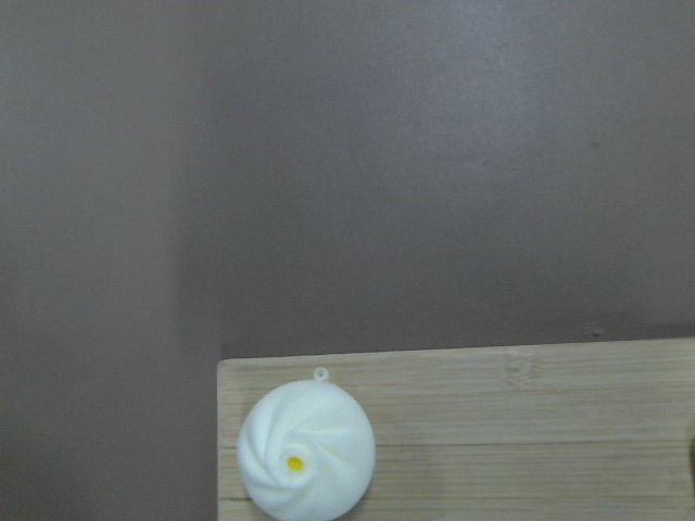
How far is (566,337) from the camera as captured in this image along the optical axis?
24.7 cm

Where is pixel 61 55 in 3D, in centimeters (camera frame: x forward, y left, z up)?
(31.1, 17.9, 12.6)

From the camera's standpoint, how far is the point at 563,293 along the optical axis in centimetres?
25.1

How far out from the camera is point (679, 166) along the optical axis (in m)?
0.253

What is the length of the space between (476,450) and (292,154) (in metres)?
0.179

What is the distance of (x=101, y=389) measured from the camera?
275 mm

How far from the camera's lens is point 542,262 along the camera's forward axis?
0.835 ft

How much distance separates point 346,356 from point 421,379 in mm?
37

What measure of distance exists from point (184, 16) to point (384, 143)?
0.149m

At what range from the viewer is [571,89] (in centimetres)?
26.6

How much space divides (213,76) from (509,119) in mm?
171

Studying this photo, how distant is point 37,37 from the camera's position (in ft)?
1.035

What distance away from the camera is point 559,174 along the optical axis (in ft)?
0.853

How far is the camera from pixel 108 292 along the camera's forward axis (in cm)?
28.3

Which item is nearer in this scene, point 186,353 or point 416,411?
point 416,411

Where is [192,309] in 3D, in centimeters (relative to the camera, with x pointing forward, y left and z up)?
(27.5, 8.5, -2.8)

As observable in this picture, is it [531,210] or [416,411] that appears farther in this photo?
[531,210]

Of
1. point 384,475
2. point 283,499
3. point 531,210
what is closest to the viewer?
point 283,499

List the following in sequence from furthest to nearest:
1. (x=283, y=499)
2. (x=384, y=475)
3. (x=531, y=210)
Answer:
(x=531, y=210), (x=384, y=475), (x=283, y=499)

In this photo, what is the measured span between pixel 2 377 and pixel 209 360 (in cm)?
12.3

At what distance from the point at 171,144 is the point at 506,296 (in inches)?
8.08

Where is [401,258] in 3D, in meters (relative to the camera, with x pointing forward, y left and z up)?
(0.264, -0.028, 0.000)

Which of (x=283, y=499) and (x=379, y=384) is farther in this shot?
(x=379, y=384)
